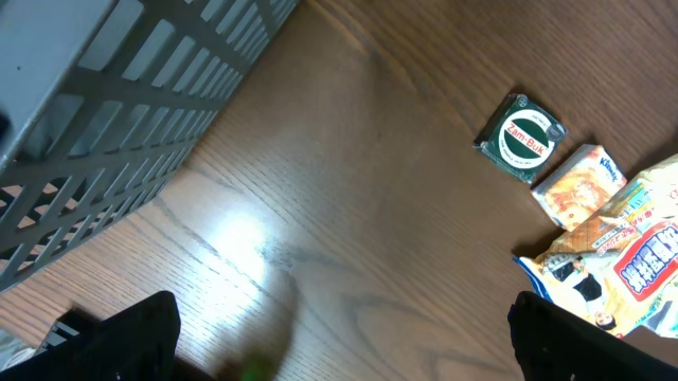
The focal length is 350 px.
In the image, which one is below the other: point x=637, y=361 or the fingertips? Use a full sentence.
Point x=637, y=361 appears below the fingertips in the image.
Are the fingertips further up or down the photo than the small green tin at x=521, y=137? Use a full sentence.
The fingertips are further down in the photo.
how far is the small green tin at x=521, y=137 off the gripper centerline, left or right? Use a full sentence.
The side offset from the fingertips to the small green tin works out to 0.171 m to the right.
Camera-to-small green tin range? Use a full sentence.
The small green tin has a depth from the camera of 0.324 m.
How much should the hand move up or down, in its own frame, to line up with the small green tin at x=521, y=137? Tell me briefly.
Go 0.024 m down.
